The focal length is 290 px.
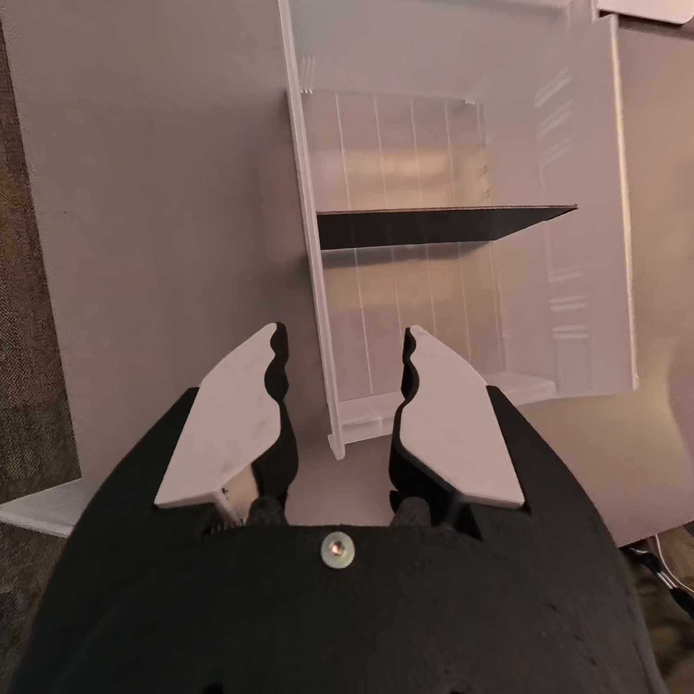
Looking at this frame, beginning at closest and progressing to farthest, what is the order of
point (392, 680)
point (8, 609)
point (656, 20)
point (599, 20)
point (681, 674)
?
point (392, 680) < point (599, 20) < point (681, 674) < point (656, 20) < point (8, 609)

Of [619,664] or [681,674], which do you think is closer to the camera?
[619,664]

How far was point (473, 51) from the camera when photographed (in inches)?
9.17

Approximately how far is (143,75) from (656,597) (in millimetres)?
694

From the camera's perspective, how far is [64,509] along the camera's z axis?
379 millimetres

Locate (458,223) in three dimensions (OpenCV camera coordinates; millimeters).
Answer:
(85, -94, 222)

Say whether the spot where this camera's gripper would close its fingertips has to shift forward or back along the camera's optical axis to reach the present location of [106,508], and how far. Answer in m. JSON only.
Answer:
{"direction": "back", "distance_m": 0.086}

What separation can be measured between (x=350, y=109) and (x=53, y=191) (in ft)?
0.764

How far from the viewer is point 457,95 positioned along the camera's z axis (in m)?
0.273

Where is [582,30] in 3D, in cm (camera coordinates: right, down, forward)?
(16.0, -21.5, 19.8)

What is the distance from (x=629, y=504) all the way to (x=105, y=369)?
550 millimetres

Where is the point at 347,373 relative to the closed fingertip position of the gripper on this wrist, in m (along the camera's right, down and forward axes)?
(0.001, 0.032, 0.112)

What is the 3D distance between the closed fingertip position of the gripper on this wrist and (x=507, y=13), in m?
0.260

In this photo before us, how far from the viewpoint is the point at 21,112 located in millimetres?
196

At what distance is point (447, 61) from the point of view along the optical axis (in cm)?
24.5

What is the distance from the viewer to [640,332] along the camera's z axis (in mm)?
336

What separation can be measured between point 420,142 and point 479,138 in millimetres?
64

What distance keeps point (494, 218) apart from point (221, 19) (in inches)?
10.20

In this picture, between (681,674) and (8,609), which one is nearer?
(681,674)

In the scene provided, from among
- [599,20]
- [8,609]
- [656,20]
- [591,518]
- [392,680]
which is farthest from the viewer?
[8,609]

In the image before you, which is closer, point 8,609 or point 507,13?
point 507,13

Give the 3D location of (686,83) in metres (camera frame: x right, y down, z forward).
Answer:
(0.398, -0.309, 0.341)

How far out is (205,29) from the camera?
221 mm

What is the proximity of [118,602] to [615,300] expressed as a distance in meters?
0.282

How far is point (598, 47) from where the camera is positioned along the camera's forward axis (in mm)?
192

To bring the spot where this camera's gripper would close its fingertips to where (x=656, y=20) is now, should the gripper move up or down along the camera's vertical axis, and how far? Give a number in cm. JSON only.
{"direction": "up", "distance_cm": 35.6}

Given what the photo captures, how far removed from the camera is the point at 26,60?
19.6cm
